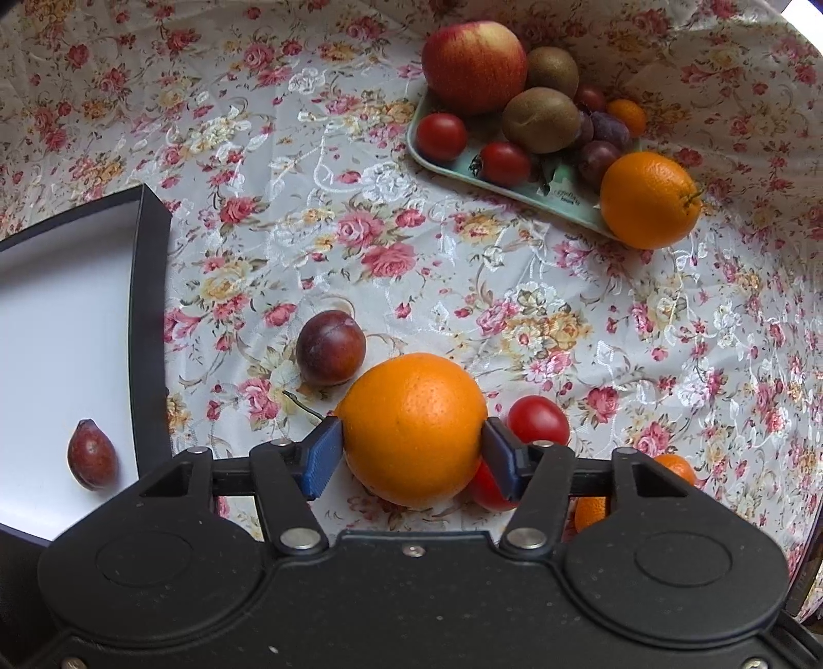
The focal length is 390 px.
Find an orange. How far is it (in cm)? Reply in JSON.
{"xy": [412, 417], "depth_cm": 13.8}
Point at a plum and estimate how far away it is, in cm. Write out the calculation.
Location: (329, 340)
Opposite edges: (323, 312), (337, 384)
Size in pixels = sqrt((337 - 323)^2 + (384 - 312)^2) = 73 px
Physical size ≈ 3.6 cm
Distance = focal length * physical size / size in pixels = 390 * 3.6 / 73 = 19.2 cm
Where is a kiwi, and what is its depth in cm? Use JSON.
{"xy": [541, 119], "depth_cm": 19.8}
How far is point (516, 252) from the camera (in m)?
0.23
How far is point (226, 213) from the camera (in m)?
0.22
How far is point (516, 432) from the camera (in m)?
0.19
